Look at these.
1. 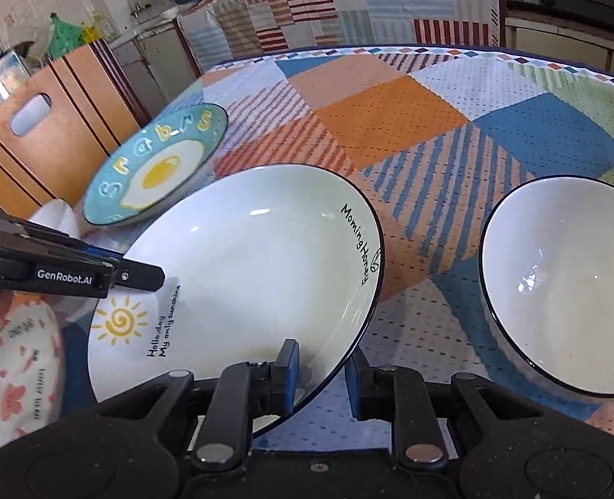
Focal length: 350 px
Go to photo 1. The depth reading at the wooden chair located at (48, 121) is 51.1 centimeters.
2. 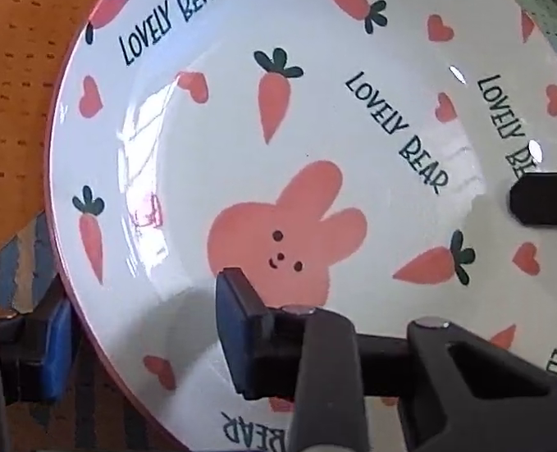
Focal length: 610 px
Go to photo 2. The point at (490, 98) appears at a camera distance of 22.2 centimeters.
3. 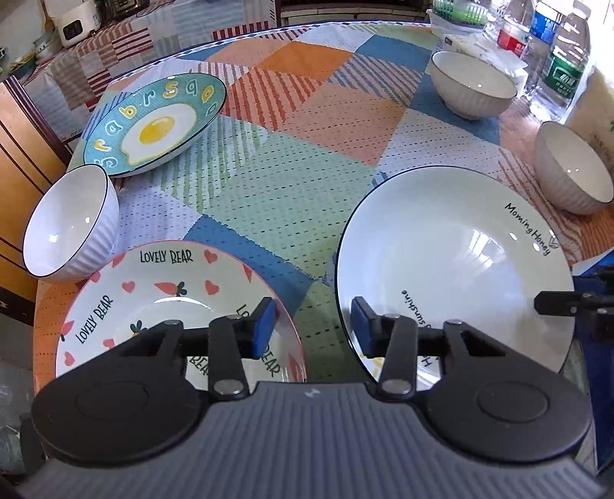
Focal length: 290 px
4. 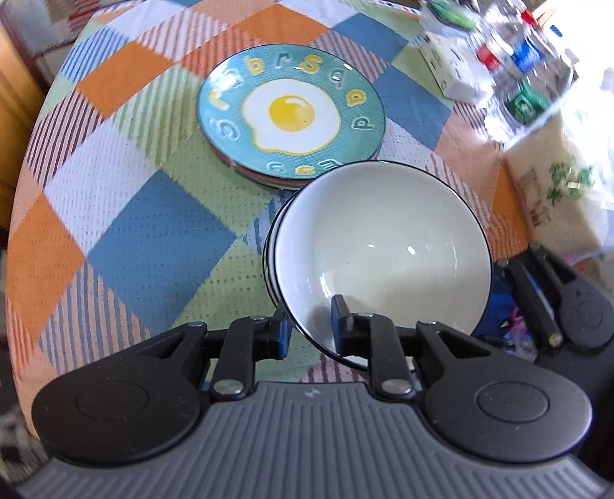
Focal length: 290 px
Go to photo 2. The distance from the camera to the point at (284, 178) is 19.1 centimeters.
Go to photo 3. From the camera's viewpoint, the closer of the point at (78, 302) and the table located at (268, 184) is the point at (78, 302).
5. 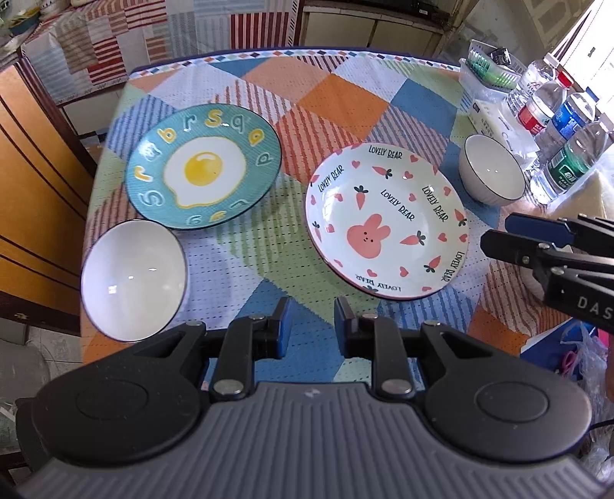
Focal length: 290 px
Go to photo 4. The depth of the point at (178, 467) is 3.4 centimeters.
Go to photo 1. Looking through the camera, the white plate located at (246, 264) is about 21.2 centimeters away.
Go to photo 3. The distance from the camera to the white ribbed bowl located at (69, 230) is 20.8 centimeters.
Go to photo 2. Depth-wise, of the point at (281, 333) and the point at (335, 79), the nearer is the point at (281, 333).
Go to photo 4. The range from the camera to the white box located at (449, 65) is 36.1 centimeters.
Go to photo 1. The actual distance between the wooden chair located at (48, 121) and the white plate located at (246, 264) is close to 60.6 centimeters.
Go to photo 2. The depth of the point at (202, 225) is 17.2 centimeters.
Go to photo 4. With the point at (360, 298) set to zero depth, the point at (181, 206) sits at 10.8 centimeters.
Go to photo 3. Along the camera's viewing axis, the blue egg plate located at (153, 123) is 31.3 centimeters out.
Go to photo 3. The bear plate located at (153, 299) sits 19.4 centimeters from the camera.
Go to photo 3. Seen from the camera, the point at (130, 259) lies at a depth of 18.8 centimeters.
